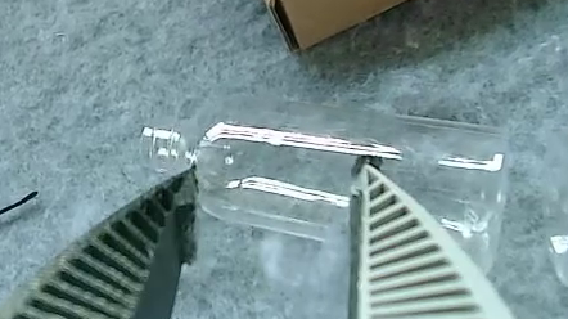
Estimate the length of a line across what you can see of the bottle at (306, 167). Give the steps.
True span ≈ 12.7 cm
Edges: (142, 139), (503, 201)
Span in pixels = √((503 − 142)² + (201 − 139)²) = 366 px
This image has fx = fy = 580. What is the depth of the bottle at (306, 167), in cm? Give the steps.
Distance = focal length × true span / span in pixels = 580 × 12.7 / 366 = 20.1 cm
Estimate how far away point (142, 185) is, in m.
0.220
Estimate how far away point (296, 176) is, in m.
0.189
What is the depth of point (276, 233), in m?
0.198
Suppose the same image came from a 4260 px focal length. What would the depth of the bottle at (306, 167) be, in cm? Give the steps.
Distance = focal length × true span / span in pixels = 4260 × 12.7 / 366 = 147.8 cm
